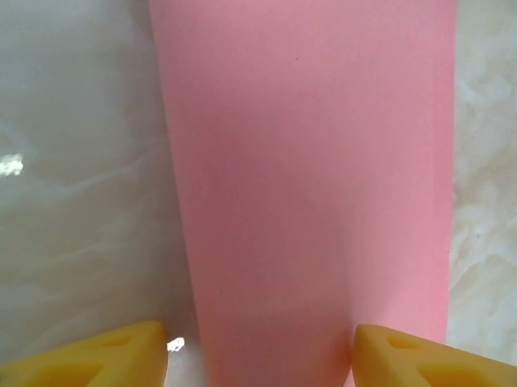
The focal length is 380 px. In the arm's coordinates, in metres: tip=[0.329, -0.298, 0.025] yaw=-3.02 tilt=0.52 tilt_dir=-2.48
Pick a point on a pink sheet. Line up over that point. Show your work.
Pink sheet: pixel (307, 75)
Going straight down, the gripper lands at: (253, 332)
Offset right in the picture ~ 0.013 m
Offset up in the picture ~ 0.063 m
Picture right, in the arm's axes = (cos(yaw), sin(yaw)) = (cos(-3.02), sin(-3.02)) = (-0.993, -0.121)
Picture up, in the arm's axes = (-sin(yaw), cos(yaw)) = (0.121, -0.993)
Move = offset right * picture right + offset up * picture up = 0.013 * (-0.993, -0.121) + 0.063 * (0.121, -0.993) = (-0.005, -0.064) m
New position = tip + move = (0.329, -0.298) + (-0.005, -0.064) = (0.324, -0.362) m
Distance to move = sqrt((-0.005)**2 + (-0.064)**2) = 0.064 m
Lined up before moving (within 0.02 m)? 0.064 >= 0.02, so no
